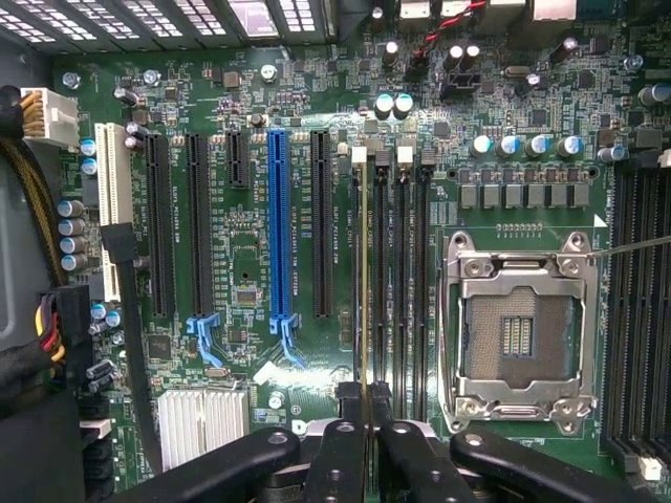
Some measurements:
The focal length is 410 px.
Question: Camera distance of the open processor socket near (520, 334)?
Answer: 7.9 in

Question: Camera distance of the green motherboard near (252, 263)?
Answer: 8.2 in

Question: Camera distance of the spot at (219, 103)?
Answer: 8.0 in

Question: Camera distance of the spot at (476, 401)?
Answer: 8.0 in

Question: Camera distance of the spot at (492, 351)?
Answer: 8.0 in

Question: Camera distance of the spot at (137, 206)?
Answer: 8.3 in

